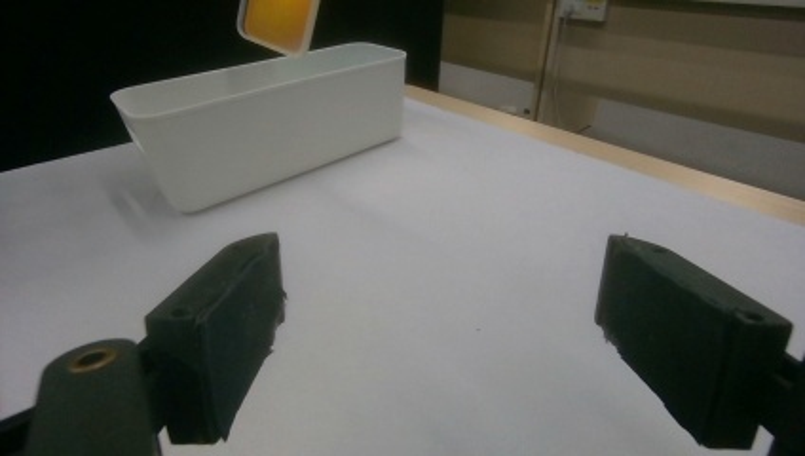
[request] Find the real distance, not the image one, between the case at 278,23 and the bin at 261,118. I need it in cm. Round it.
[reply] 9 cm
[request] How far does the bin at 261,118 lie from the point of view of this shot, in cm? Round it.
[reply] 37 cm
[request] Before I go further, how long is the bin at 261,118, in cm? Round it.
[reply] 26 cm
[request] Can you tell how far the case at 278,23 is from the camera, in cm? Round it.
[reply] 37 cm
